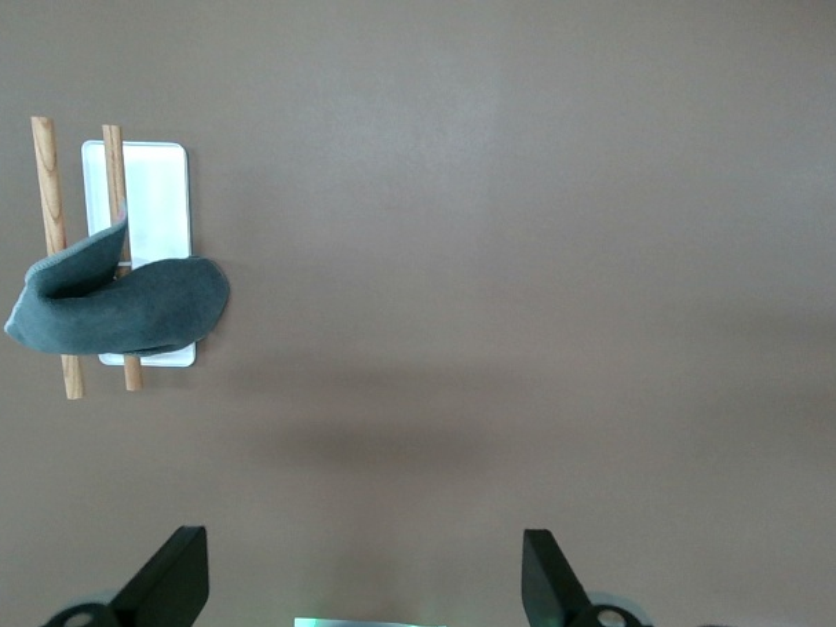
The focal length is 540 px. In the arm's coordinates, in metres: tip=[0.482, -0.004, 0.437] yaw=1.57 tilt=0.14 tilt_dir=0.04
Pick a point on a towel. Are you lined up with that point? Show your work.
Towel: pixel (72, 309)
Where the gripper would land: (390, 304)
Offset right in the image ≈ -0.232 m
Offset up in the image ≈ 0.035 m
Image right, in the arm's axes = (cos(yaw), sin(yaw)) = (cos(1.57), sin(1.57)) = (0.001, 1.000)
Image up, in the arm's axes = (-sin(yaw), cos(yaw)) = (-1.000, 0.001)
Move = offset right * image right + offset up * image up = -0.232 * (0.001, 1.000) + 0.035 * (-1.000, 0.001) = (-0.035, -0.232) m
Target = tip + move = (0.482, -0.004) + (-0.035, -0.232) = (0.447, -0.236) m
Length of the move = sqrt((-0.035)^2 + (-0.232)^2) = 0.235 m
Lined up (within 0.02 m)? 0.235 >= 0.02, so no
